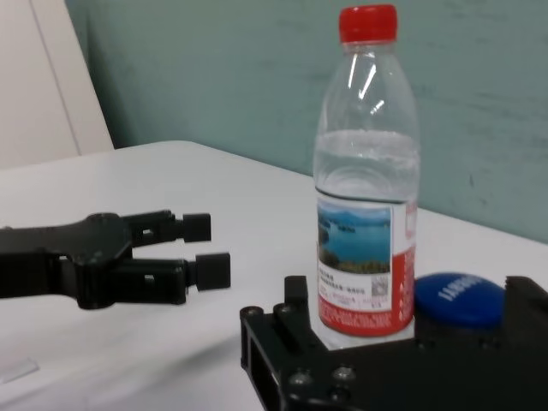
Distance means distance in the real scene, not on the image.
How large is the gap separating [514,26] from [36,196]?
626 millimetres

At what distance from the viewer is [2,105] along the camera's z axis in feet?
3.447

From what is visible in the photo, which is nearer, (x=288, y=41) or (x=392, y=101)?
(x=392, y=101)

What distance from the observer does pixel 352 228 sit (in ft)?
0.980

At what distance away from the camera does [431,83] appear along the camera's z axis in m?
0.584

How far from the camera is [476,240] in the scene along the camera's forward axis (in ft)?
1.800

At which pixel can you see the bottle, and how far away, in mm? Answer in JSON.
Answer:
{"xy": [367, 197], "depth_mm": 292}

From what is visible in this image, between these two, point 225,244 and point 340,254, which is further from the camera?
point 225,244

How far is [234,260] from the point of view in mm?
516

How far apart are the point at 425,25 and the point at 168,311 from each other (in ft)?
1.329

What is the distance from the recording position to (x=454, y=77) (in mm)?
561

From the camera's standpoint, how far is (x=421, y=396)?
0.314 ft

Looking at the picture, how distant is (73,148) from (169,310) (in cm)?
79.8

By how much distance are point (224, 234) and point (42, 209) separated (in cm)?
26.5

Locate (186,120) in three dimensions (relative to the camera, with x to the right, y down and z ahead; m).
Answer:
(-0.190, -0.185, 1.035)

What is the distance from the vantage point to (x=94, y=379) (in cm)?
35.2

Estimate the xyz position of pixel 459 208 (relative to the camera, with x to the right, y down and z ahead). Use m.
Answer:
(0.206, -0.005, 0.605)

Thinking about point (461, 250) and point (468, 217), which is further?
point (468, 217)
